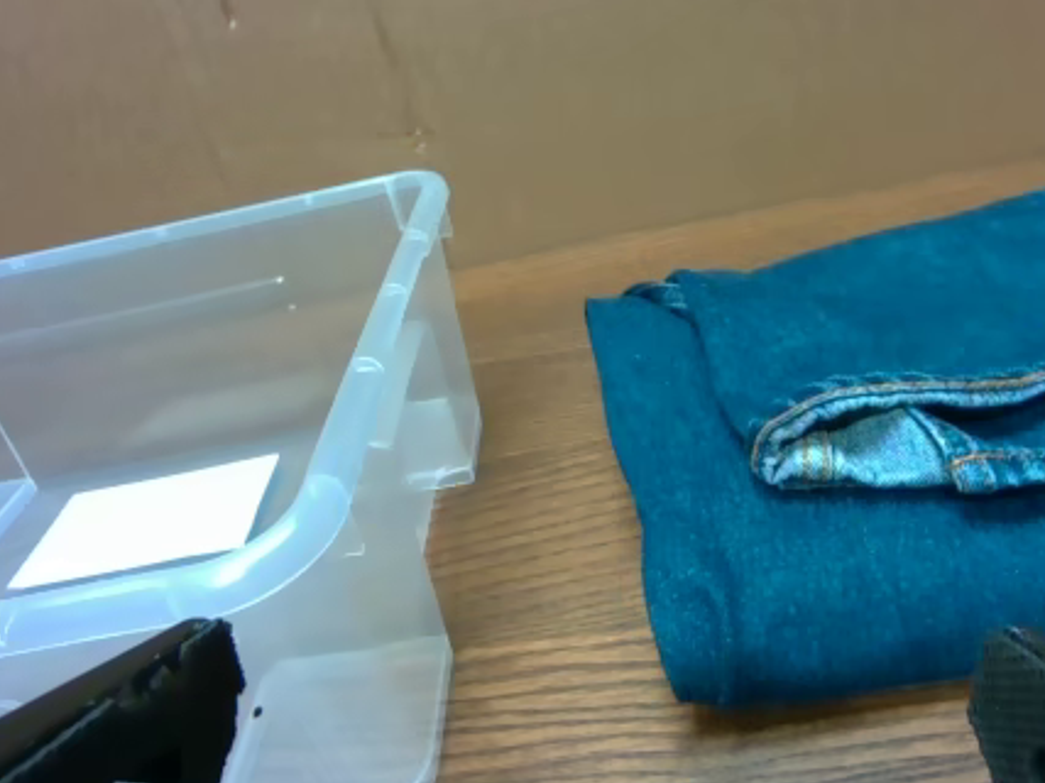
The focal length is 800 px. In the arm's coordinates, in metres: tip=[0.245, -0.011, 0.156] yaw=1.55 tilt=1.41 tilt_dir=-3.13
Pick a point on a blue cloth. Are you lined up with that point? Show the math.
Blue cloth: pixel (1016, 414)
Going straight down, the gripper lands: below the picture
Error right in the picture: about 0.132 m
Error up in the picture: about 0.178 m
Picture right, in the arm's axes = (cos(yaw), sin(yaw)) = (cos(1.55), sin(1.55)) = (0.021, 1.000)
Picture up, in the arm's axes = (-sin(yaw), cos(yaw)) = (-1.000, 0.021)
Move = error right * picture right + error up * picture up = 0.132 * (0.021, 1.000) + 0.178 * (-1.000, 0.021) = (-0.175, 0.136) m
New position = tip + move = (0.245, -0.011) + (-0.175, 0.136) = (0.070, 0.125) m
Length of the move = sqrt((-0.175)^2 + 0.136^2) = 0.222 m
Lined up (within 0.02 m)? 0.222 >= 0.02, so no
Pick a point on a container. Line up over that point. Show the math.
Container: pixel (197, 343)
Going straight down, the gripper lands: below the picture
Error right in the picture: about -0.249 m
Error up in the picture: about 0.308 m
Picture right, in the arm's axes = (cos(yaw), sin(yaw)) = (cos(1.55), sin(1.55)) = (0.021, 1.000)
Picture up, in the arm's axes = (-sin(yaw), cos(yaw)) = (-1.000, 0.021)
Move = error right * picture right + error up * picture up = -0.249 * (0.021, 1.000) + 0.308 * (-1.000, 0.021) = (-0.313, -0.243) m
New position = tip + move = (0.245, -0.011) + (-0.313, -0.243) = (-0.068, -0.254) m
Length of the move = sqrt((-0.313)^2 + (-0.243)^2) = 0.396 m
Lined up before the move (within 0.02 m)? 0.396 >= 0.02, so no
